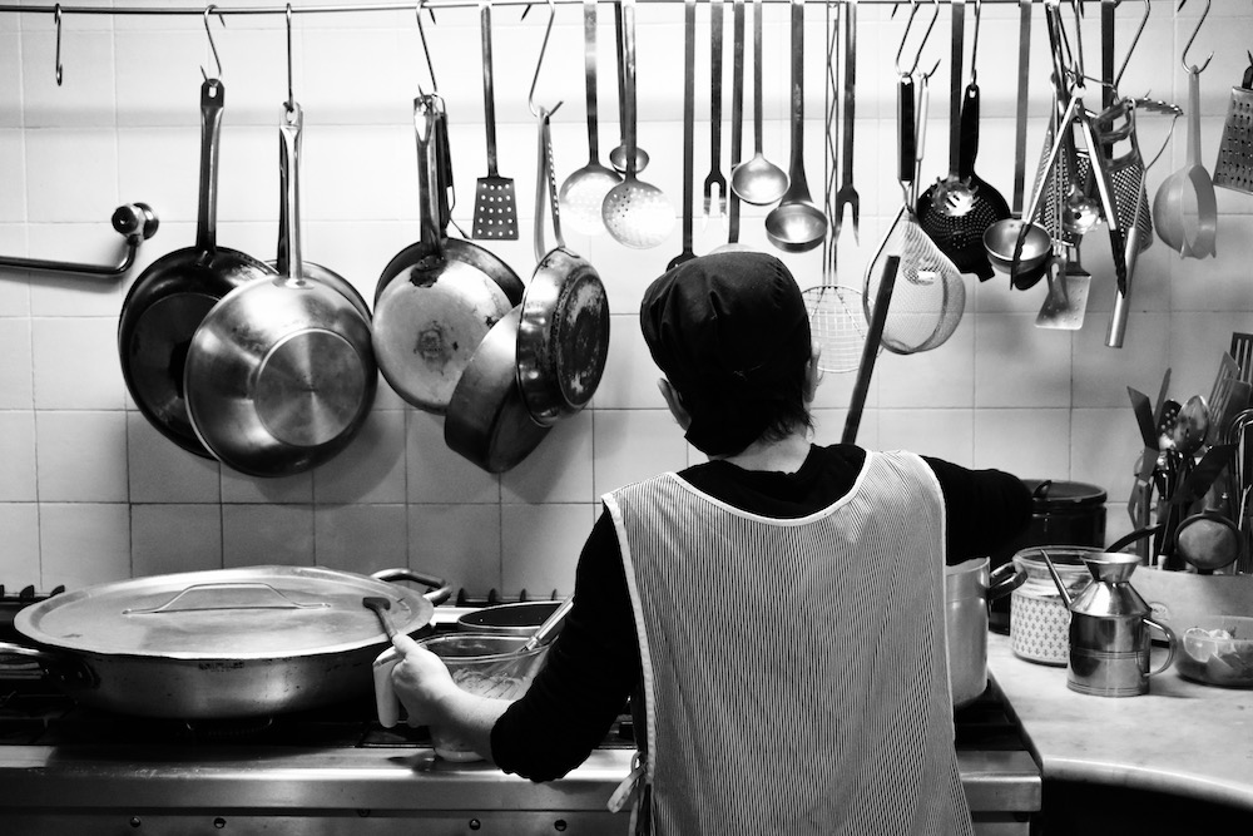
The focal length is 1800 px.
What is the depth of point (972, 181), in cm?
265.3
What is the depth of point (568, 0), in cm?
272.6
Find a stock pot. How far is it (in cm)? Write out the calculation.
Position in the image: (972, 622)
Endpoints: (959, 707), (982, 558)
Apparent size = √((982 − 959)² + (707 − 558)²) = 151 px
True size ≈ 18.7 cm
Distance = focal length × true size / apparent size = 1800 × 18.7 / 151 = 222.9 cm
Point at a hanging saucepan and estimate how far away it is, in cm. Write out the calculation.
Position in the image: (182, 297)
Endpoints: (152, 421), (223, 87)
Apparent size = √((223 − 152)² + (421 − 87)²) = 341 px
True size ≈ 52.0 cm
Distance = focal length × true size / apparent size = 1800 × 52.0 / 341 = 274.5 cm
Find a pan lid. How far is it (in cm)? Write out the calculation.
Position in the image: (224, 616)
Endpoints: (14, 623), (431, 608)
Apparent size = √((431 − 14)² + (623 − 608)²) = 417 px
True size ≈ 55.0 cm
Distance = focal length × true size / apparent size = 1800 × 55.0 / 417 = 237.4 cm
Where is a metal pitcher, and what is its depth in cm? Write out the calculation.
Position in the image: (1110, 631)
Endpoints: (1103, 553), (1118, 696)
Apparent size = √((1118 − 1103)² + (696 − 553)²) = 144 px
True size ≈ 18.8 cm
Distance = focal length × true size / apparent size = 1800 × 18.8 / 144 = 235.0 cm
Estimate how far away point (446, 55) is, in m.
2.768
